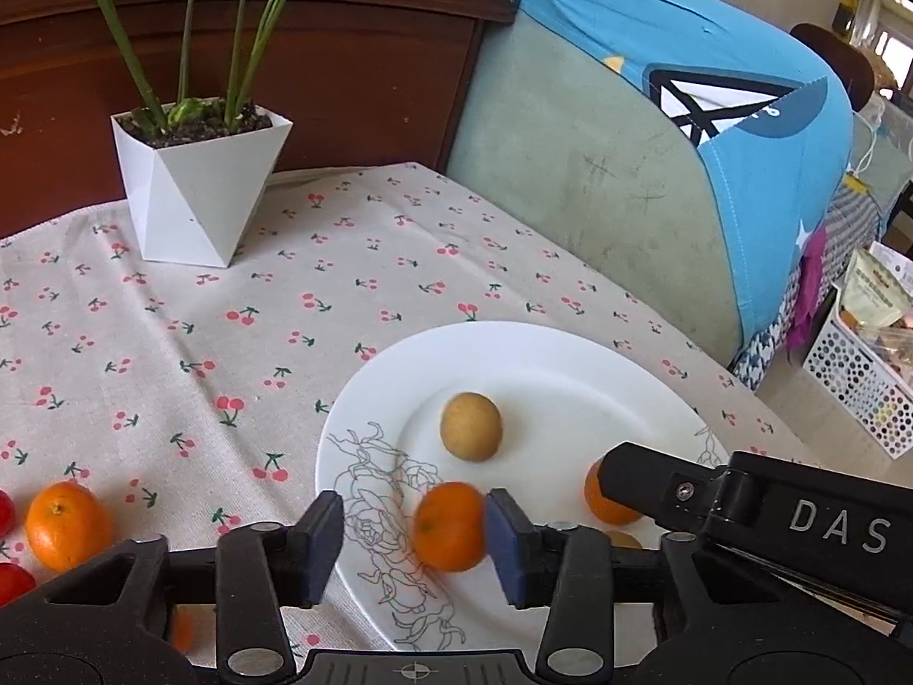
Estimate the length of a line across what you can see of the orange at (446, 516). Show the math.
True size ≈ 3.1 cm
Opposite edges: (445, 483), (449, 571)
Apparent size = sqrt((449 - 445)^2 + (571 - 483)^2) = 88 px
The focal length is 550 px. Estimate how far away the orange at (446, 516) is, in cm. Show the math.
Depth = focal length * true size / apparent size = 550 * 3.1 / 88 = 19.4 cm
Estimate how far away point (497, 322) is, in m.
0.286
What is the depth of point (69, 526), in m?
0.148
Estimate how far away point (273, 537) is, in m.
0.100
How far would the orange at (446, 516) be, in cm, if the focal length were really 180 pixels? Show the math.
Depth = focal length * true size / apparent size = 180 * 3.1 / 88 = 6.3 cm
